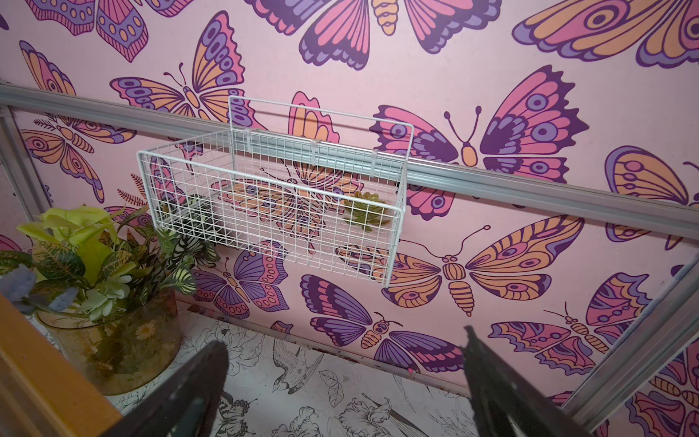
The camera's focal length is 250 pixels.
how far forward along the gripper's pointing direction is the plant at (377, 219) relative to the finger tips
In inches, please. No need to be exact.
9 inches
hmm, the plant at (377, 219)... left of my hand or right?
right
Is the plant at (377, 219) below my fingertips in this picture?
no
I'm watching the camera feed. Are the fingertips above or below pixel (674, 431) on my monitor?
above
